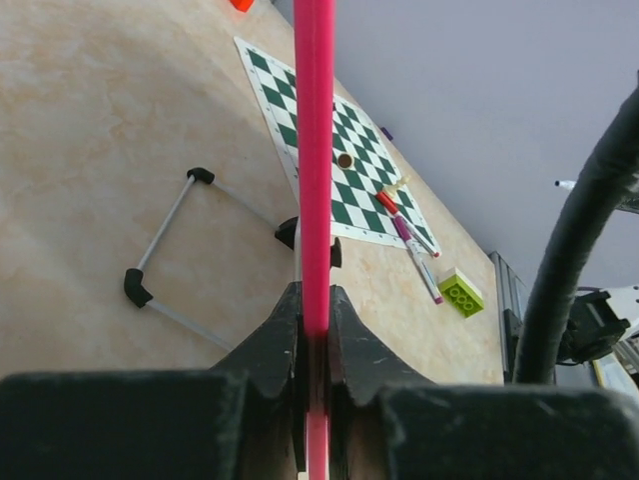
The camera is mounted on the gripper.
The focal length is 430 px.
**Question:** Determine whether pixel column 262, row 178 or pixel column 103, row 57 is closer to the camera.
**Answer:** Pixel column 103, row 57

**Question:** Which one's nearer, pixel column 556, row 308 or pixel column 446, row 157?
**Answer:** Pixel column 556, row 308

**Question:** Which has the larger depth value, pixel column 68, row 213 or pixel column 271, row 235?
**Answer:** Pixel column 271, row 235

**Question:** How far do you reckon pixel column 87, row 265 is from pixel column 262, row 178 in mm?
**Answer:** 226 millimetres

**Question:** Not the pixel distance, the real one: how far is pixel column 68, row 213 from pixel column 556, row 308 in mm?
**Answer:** 280 millimetres

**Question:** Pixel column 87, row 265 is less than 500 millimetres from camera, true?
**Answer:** Yes

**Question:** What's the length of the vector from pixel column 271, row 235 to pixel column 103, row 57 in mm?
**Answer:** 219 millimetres

